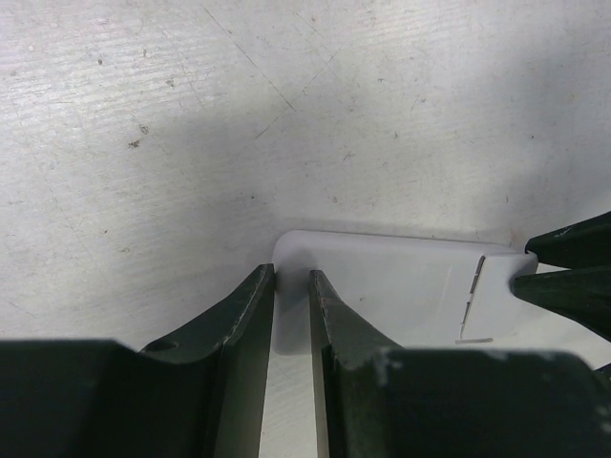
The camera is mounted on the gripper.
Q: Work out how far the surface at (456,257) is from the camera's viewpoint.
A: 17.5 centimetres
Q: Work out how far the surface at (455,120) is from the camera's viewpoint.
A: 17.6 centimetres
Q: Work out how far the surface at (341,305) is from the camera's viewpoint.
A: 10.1 centimetres
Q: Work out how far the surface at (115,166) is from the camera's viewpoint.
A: 13.6 centimetres
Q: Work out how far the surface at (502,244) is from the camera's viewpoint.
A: 20.3 centimetres
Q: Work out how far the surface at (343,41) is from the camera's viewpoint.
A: 15.0 centimetres
